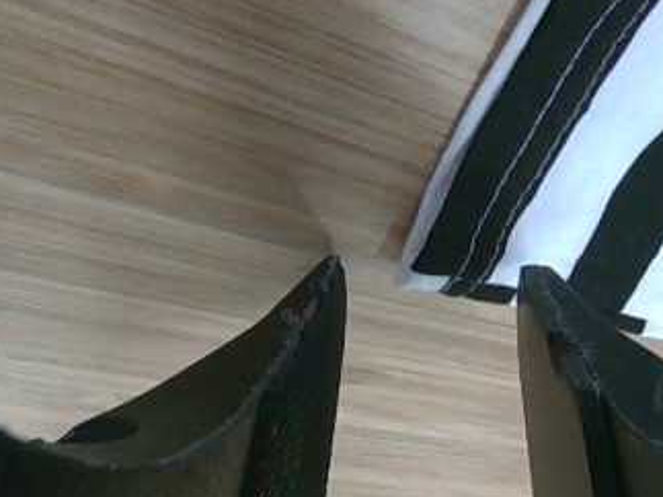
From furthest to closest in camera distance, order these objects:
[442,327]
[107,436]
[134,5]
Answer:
[442,327] > [134,5] > [107,436]

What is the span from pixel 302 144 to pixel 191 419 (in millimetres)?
65

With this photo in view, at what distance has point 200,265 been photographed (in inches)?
5.76

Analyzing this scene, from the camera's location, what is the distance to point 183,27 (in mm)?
121

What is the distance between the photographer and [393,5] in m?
0.125

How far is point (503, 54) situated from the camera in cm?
13.4

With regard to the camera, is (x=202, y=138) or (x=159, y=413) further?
(x=202, y=138)

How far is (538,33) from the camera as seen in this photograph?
13.3 cm

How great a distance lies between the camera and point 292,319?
11.4cm

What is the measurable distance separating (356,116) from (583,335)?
0.180ft

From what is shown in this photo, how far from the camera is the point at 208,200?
139 mm

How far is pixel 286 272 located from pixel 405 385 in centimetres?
4.2

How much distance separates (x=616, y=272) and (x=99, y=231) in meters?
0.104

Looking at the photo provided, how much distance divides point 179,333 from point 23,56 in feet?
0.188

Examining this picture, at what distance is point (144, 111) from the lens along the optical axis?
5.03 inches

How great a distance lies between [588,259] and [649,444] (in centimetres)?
10.7

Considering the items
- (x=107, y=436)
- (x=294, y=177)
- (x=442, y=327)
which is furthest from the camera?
(x=442, y=327)

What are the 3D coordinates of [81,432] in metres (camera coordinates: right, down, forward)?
(-0.023, 0.017, 0.080)

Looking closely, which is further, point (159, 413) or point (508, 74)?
point (508, 74)

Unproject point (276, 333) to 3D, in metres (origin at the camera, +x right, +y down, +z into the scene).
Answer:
(-0.007, 0.011, 0.109)

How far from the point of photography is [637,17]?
13.4 centimetres

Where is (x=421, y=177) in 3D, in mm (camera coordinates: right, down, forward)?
(16, -13, 145)
